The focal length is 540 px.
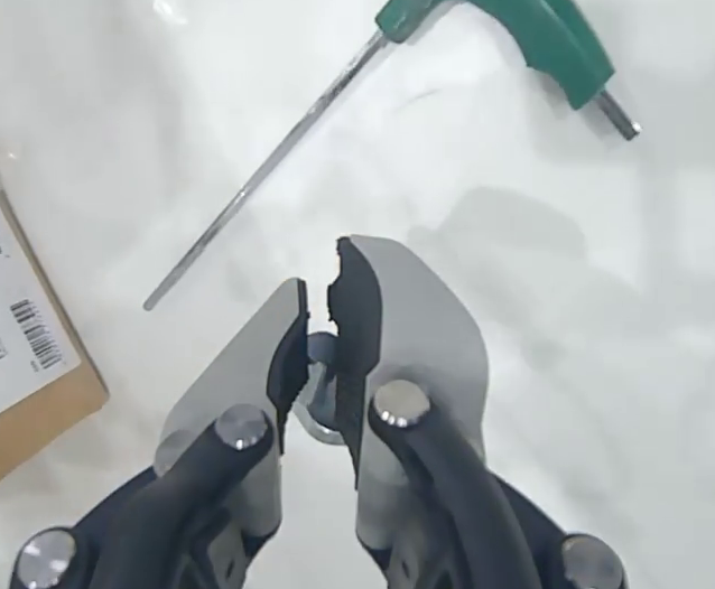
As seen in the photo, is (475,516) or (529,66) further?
(529,66)

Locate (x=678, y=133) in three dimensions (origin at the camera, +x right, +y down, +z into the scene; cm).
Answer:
(7.9, -4.0, 13.1)

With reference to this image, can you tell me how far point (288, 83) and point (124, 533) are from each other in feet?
0.455

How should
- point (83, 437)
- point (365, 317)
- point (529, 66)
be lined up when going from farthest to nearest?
point (83, 437) → point (529, 66) → point (365, 317)

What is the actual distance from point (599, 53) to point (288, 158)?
97 mm

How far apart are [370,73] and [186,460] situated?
122 mm

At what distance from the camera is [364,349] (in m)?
0.104

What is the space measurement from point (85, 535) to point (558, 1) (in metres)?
0.139

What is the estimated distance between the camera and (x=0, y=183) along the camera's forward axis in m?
0.234

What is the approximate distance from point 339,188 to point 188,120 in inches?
2.43

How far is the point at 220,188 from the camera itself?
0.630ft

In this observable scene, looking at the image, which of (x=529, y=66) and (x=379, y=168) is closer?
(x=529, y=66)

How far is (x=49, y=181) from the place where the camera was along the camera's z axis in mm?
224

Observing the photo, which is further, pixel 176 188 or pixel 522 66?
pixel 176 188

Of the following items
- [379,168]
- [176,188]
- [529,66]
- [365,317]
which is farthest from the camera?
[176,188]

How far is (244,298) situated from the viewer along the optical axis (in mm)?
208

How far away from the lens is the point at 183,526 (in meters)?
0.071

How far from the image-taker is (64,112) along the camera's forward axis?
20.6 cm

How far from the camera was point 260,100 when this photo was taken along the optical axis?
172 millimetres

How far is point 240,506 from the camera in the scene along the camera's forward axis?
81mm

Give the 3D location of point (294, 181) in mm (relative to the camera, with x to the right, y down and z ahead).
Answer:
(-23, -38, 179)

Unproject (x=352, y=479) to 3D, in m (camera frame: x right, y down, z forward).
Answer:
(-0.004, 0.077, 0.222)

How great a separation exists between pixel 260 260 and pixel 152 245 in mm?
52
